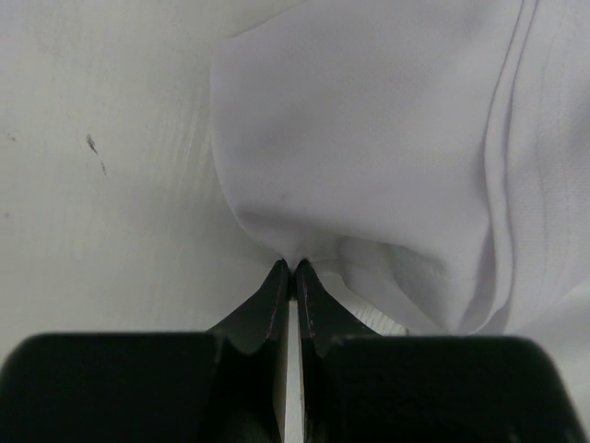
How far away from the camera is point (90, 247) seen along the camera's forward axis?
6.12 inches

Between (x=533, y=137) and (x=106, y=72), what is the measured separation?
16.7 centimetres

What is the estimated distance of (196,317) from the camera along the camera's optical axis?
16.0 cm

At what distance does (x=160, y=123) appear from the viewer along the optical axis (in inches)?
5.65

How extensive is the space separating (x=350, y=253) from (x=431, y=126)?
0.195 ft

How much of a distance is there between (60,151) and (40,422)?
15.0cm

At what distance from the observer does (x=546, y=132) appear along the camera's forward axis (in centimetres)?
13.5

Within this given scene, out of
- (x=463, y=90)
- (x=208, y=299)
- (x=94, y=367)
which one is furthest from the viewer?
(x=208, y=299)

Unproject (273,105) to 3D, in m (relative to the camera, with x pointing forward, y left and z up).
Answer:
(0.137, 0.009, 0.046)

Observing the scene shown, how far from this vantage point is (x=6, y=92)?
144 mm

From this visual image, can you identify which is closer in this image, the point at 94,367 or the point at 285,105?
the point at 94,367

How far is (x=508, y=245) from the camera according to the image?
14.0 centimetres

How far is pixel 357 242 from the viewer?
0.150 m

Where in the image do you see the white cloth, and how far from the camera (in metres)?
(387, 138), 0.140 metres

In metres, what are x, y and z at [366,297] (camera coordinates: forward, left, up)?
(0.156, -0.029, -0.030)

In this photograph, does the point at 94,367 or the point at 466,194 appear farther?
the point at 466,194

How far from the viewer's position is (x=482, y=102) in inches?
5.40

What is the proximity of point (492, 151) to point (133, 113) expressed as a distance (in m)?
0.142
